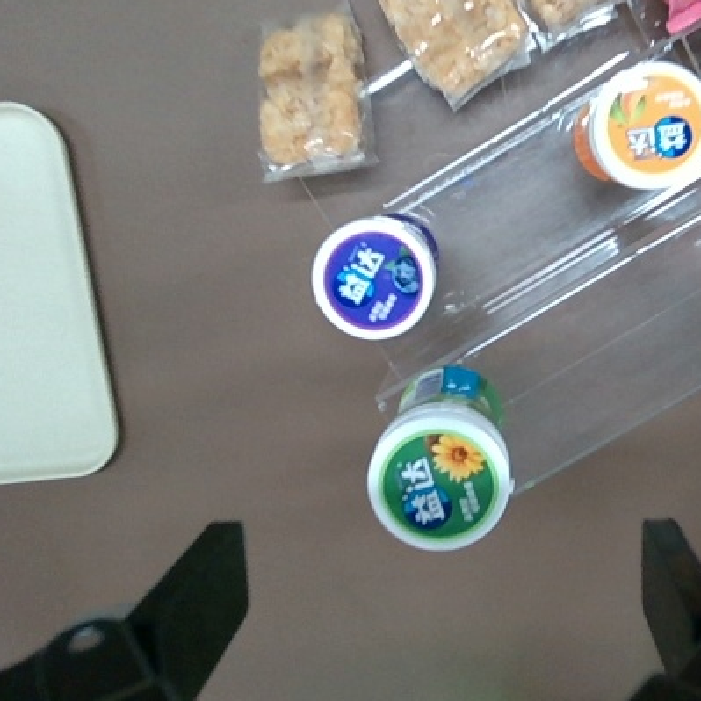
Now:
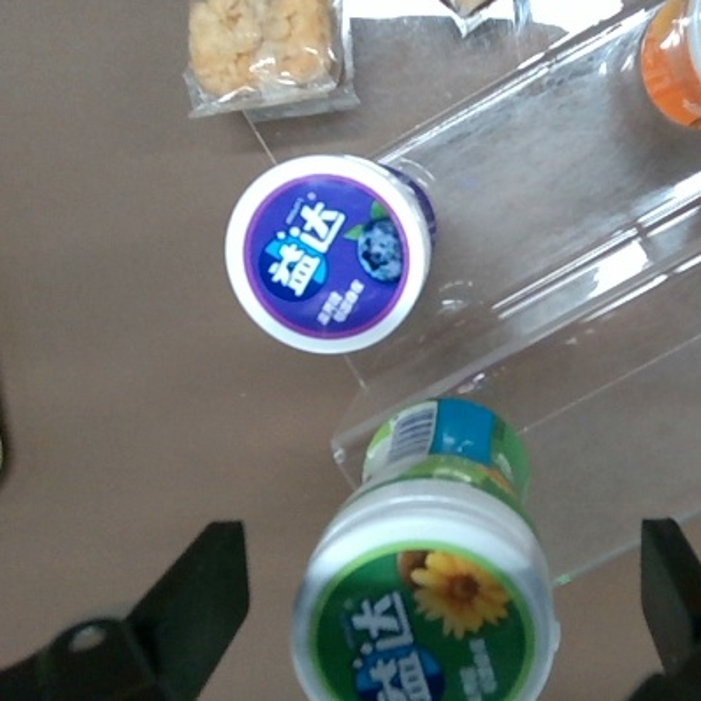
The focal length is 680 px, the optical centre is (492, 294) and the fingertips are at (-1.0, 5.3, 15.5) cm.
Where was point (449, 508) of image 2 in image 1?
[450, 413]
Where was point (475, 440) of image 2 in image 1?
[468, 386]
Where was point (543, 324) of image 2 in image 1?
[510, 317]
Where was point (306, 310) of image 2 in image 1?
[362, 313]
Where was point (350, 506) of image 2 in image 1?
[396, 419]
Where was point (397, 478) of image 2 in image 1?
[421, 403]
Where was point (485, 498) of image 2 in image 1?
[471, 410]
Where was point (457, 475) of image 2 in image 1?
[456, 401]
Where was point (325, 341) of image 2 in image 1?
[373, 332]
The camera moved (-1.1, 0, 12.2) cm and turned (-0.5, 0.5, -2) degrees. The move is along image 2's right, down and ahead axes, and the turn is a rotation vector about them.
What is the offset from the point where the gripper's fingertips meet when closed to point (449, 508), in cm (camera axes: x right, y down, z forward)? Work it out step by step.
Same point in image 1: (450, 413)
Lens distortion: small
Without the rotation = (450, 413) rotated by (0.5, -0.5, 2) degrees = (440, 405)
Shift in y = 405 - 508 = -103 px
Pixels from centre = 405 - 294 = 111 px
Depth = (focal length * move down - pixels from centre * move ahead) / shift = (680 * 0 - 111 * 12.2) / (-103) = (0 - 1354.2) / (-103) = -1354.2 / (-103) = 13.1 cm
Right of the camera = (x - centre x) * depth / focal length = (449 - 492) * 13.1 / 680 = -0.8 cm
Down from the camera = (y - centre y) * depth / focal length = (508 - 294) * 13.1 / 680 = 4.1 cm
From the fingertips = (right, down, depth) - fingertips = (-0.8, 4.1, 13.1) - (-1.0, 5.3, 15.5) = (0.2, -1.2, -2.4) cm
Between the fingers? maybe
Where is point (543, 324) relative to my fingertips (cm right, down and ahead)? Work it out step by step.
Same point in image 1: (510, 317)
Lens distortion: small
Without the rotation = (510, 317) rotated by (0.5, -0.5, 2) degrees = (503, 312)
Shift in x = 503 - 543 = -40 px
Pixels from centre = 503 - 492 = 11 px
Depth = (focal length * move right - pixels from centre * move ahead) / shift = (680 * (-1.1) - 11 * 12.2) / (-40) = (-748 - 134.2) / (-40) = -882.2 / (-40) = 22.1 cm
Right of the camera = (x - centre x) * depth / focal length = (543 - 492) * 22.1 / 680 = 1.7 cm
Down from the camera = (y - centre y) * depth / focal length = (324 - 294) * 22.1 / 680 = 1.0 cm
From the fingertips = (right, down, depth) - fingertips = (1.7, 1.0, 22.1) - (-1.0, 5.3, 15.5) = (2.7, -4.3, 6.6) cm
Between the fingers? no
